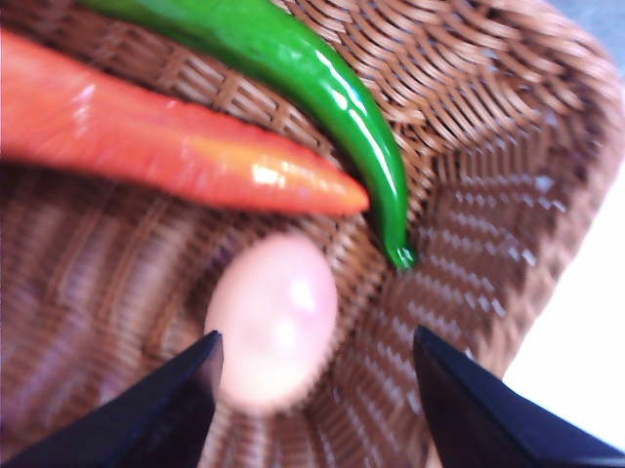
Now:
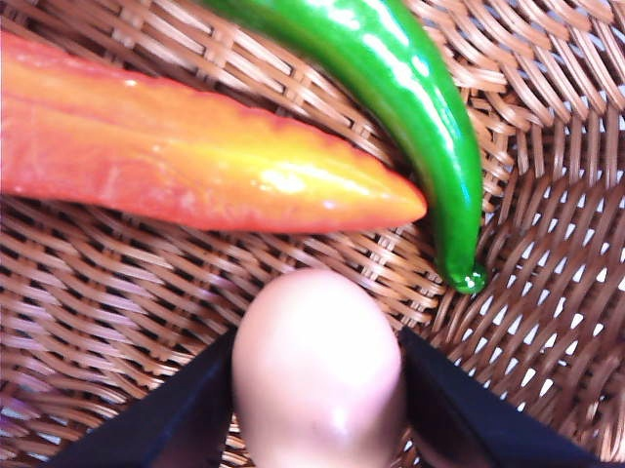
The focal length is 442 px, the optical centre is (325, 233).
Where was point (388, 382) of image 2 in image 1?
[329, 301]
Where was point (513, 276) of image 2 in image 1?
[434, 254]
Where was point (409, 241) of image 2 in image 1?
[361, 229]
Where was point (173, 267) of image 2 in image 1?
[187, 242]
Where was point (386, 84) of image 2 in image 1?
[332, 109]
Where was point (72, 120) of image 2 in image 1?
[135, 123]
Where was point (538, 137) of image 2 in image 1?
[451, 158]
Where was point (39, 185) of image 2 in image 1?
[109, 164]
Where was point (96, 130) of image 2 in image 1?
[148, 130]
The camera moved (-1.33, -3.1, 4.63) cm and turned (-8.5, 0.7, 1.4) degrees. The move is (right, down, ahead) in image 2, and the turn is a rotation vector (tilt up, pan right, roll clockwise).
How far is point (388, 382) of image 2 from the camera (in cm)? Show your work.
Match in image 1: (329, 301)
Lens distortion: small
Corrected for the turn = (329, 301) rotated by (8.5, -0.7, -1.4) degrees = (324, 235)
Parallax in y = 235 - 382 = -147 px
Pixels from centre = 235 - 233 = 2 px
Depth = (focal length * move down - pixels from centre * move ahead) / parallax = (442 * (-3.1) - 2 * 4.63) / (-147) = (-1370.2 - 9.26) / (-147) = -1379.46 / (-147) = 9.4 cm
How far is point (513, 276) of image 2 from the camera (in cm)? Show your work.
Match in image 1: (434, 254)
Lens distortion: small
Corrected for the turn = (434, 254) rotated by (8.5, -0.7, -1.4) degrees = (428, 186)
Parallax in y = 186 - 276 = -90 px
Pixels from centre = 186 - 233 = -47 px
Depth = (focal length * move down - pixels from centre * move ahead) / parallax = (442 * (-3.1) - (-47) * 4.63) / (-90) = (-1370.2 - (-217.61)) / (-90) = -1152.59 / (-90) = 12.8 cm
